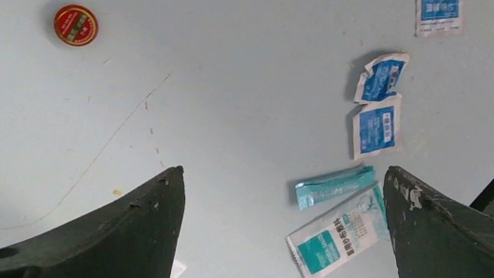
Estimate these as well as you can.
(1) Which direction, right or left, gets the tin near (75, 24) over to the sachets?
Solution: right
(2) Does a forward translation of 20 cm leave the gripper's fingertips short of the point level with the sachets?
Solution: no
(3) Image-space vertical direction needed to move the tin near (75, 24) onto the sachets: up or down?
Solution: down
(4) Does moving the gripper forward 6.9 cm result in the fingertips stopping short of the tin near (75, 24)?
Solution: yes
